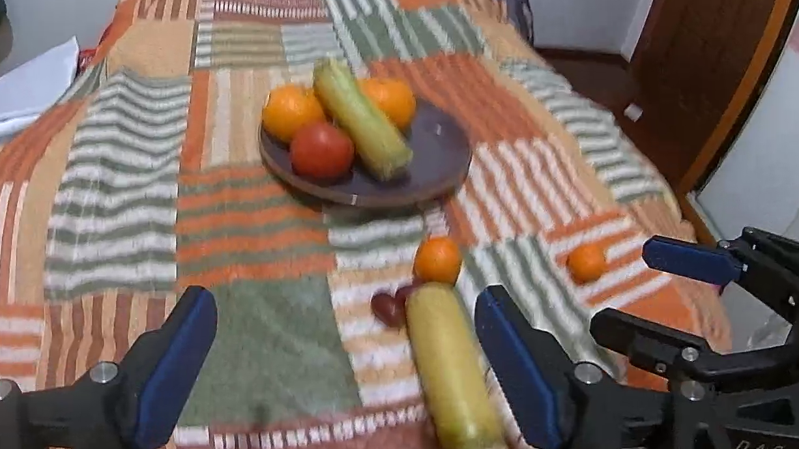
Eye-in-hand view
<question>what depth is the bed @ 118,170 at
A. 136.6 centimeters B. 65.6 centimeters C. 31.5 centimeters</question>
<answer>C. 31.5 centimeters</answer>
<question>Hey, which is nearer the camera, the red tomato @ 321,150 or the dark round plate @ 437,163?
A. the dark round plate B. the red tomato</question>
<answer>B. the red tomato</answer>
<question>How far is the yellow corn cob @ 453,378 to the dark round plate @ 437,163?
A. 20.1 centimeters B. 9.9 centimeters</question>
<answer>A. 20.1 centimeters</answer>
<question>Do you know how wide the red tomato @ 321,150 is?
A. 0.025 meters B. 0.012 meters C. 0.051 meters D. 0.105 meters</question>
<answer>C. 0.051 meters</answer>
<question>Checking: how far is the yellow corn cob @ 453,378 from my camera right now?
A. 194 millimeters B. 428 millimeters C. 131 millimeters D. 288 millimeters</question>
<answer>A. 194 millimeters</answer>
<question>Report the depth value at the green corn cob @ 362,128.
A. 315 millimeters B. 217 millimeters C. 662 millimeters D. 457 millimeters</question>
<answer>A. 315 millimeters</answer>
